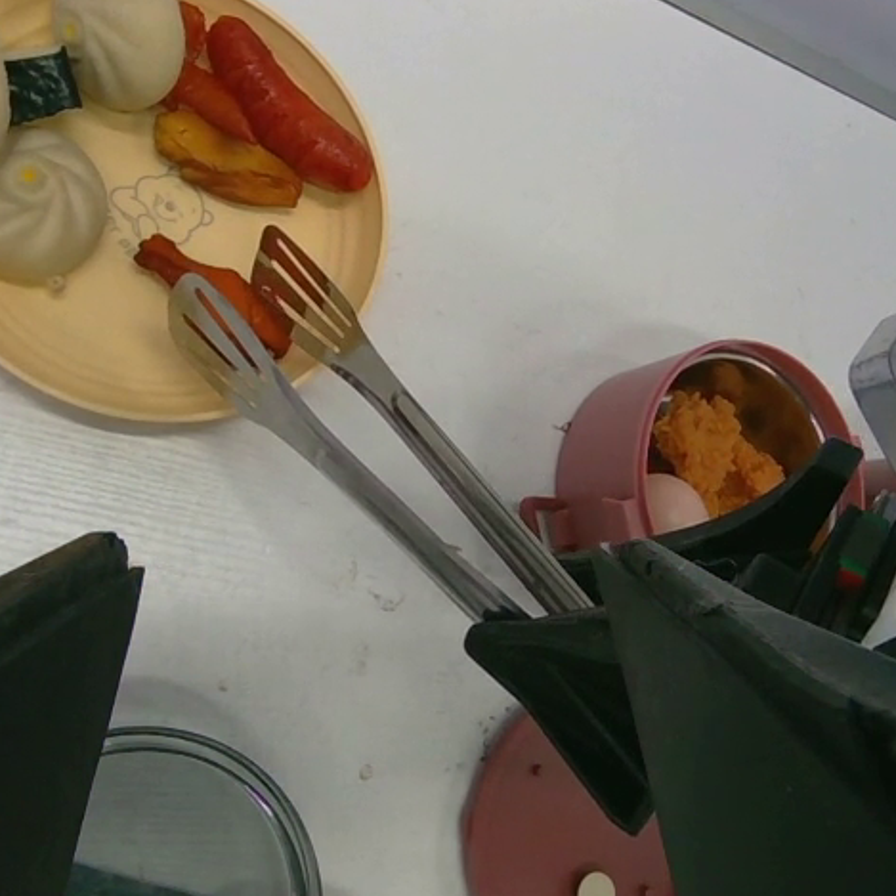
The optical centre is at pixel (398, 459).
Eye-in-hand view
where is the red sausage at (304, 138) relative to the camera? answer as x, y, z in cm, using x forward, y left, z up.
=> (35.8, 4.1, 13.9)
